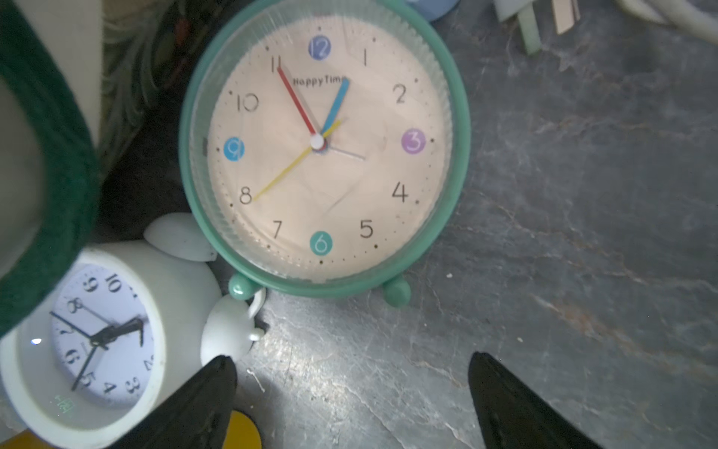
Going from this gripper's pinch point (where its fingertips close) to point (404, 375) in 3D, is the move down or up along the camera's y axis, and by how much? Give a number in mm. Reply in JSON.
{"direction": "down", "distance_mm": 26}

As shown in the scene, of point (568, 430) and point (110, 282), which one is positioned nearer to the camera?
point (568, 430)

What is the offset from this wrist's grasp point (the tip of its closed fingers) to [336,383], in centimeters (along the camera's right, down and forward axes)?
(-0.9, 3.3, 4.5)

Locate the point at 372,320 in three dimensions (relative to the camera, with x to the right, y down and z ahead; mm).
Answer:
(12, 50, 139)

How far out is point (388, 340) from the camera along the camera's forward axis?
0.452 ft

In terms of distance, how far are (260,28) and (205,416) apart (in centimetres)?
14.2

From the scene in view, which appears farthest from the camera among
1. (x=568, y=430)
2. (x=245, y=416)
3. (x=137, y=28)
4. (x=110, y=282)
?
(x=245, y=416)

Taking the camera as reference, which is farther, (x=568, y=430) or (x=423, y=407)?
(x=423, y=407)

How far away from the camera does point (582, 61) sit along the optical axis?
0.422 feet

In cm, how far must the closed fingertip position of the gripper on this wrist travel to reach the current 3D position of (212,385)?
4.8

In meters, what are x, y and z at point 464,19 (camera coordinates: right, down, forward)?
(0.061, -0.102, 0.134)

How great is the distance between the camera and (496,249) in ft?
0.435

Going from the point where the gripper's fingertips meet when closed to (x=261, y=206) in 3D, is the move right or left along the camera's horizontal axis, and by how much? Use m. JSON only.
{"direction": "left", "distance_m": 0.041}

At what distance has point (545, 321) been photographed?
0.426 ft

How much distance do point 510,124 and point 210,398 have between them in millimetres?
171

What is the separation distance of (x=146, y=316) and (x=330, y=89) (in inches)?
5.20

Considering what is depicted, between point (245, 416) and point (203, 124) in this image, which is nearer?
point (203, 124)

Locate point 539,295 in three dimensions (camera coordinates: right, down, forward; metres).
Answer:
(0.098, 0.035, 0.130)

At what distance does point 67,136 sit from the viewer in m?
0.067

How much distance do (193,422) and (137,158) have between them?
0.149m

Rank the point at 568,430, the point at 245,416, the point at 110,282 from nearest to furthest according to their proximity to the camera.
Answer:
1. the point at 568,430
2. the point at 110,282
3. the point at 245,416

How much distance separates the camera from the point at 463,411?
13.3cm

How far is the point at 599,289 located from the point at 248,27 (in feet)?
0.676

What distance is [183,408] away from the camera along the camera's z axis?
6.9cm

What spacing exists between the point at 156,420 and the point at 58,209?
61 millimetres

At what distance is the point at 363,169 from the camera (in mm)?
109

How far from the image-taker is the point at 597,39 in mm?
128
